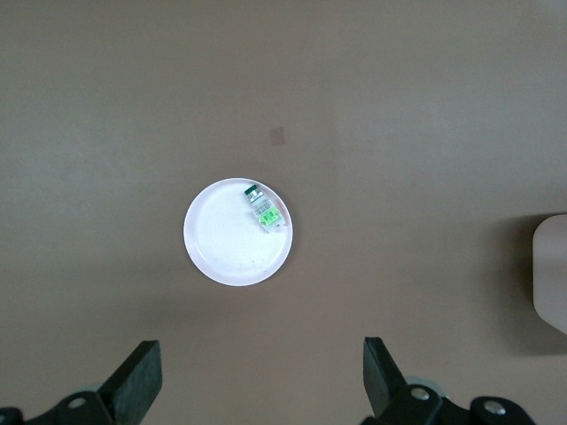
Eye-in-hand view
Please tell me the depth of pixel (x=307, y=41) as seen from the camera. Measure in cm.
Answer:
57.7cm
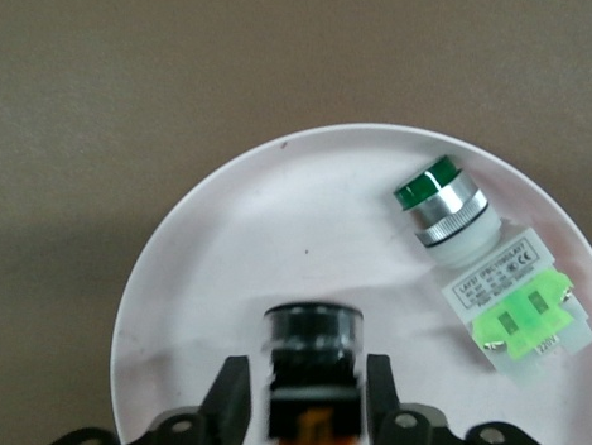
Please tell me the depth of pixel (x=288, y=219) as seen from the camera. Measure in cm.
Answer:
18.8cm
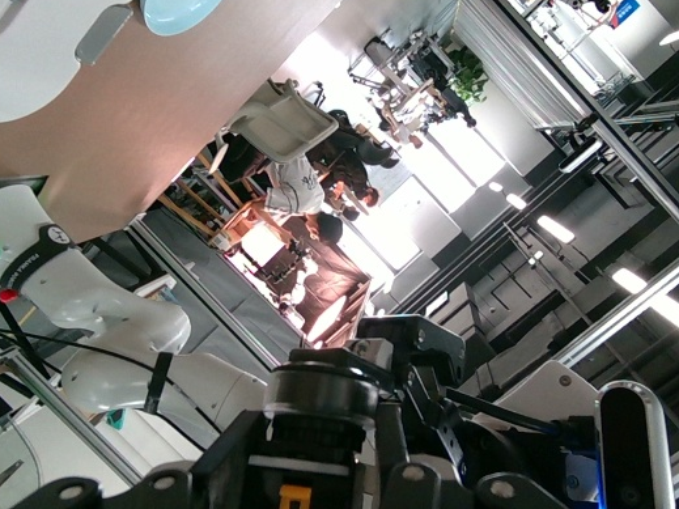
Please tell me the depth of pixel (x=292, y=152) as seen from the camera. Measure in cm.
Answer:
203.6cm
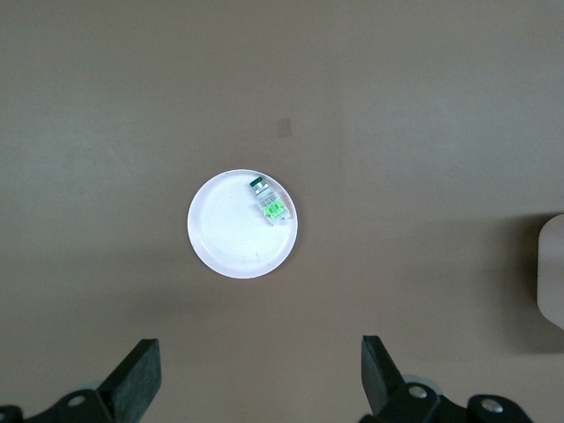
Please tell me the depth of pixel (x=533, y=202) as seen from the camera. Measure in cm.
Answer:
59.0cm
